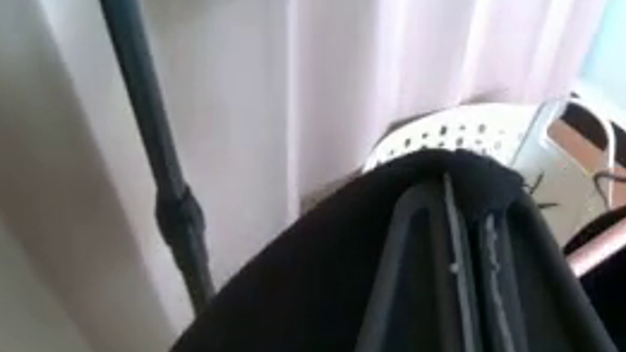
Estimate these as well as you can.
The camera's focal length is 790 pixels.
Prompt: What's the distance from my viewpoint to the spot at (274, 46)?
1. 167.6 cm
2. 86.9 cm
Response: 2

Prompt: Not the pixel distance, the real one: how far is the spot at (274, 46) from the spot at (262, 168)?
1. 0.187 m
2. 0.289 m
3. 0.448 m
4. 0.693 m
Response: 1

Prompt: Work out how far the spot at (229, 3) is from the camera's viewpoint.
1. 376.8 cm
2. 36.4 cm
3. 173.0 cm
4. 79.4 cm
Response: 4

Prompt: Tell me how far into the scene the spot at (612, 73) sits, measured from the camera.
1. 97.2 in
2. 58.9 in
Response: 2

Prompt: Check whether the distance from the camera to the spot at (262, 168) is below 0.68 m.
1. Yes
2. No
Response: 2

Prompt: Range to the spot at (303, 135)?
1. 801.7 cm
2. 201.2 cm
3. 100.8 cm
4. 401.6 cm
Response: 3

